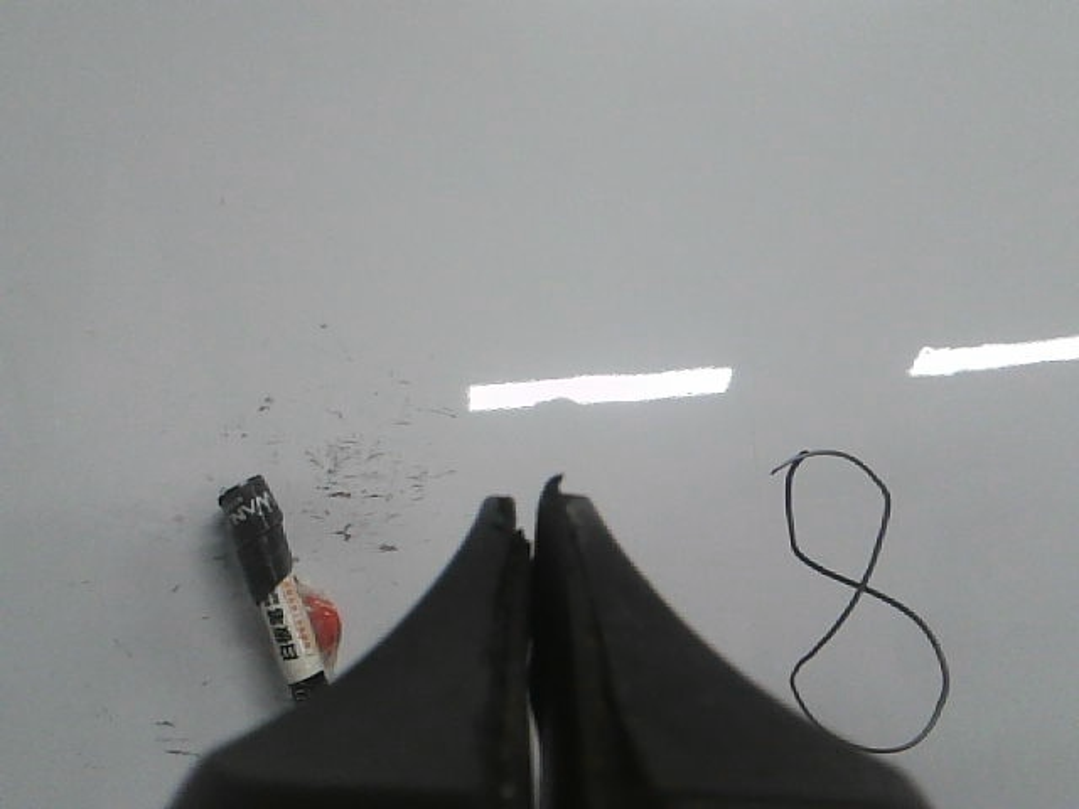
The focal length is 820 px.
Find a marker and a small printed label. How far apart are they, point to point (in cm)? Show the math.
Marker: at (253, 513), depth ~ 32.5 cm
Small printed label: at (282, 607), depth ~ 32.6 cm
Difference across the image ~ 3.9 cm
Depth difference = 32.6 - 32.5 = 0.1 cm
Total distance = sqrt(difference across the image**2 + depth difference**2) = sqrt(3.9**2 + 0.1**2) = 3.9 cm
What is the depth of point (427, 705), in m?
0.07
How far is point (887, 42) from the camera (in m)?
0.42
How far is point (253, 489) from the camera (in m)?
0.33
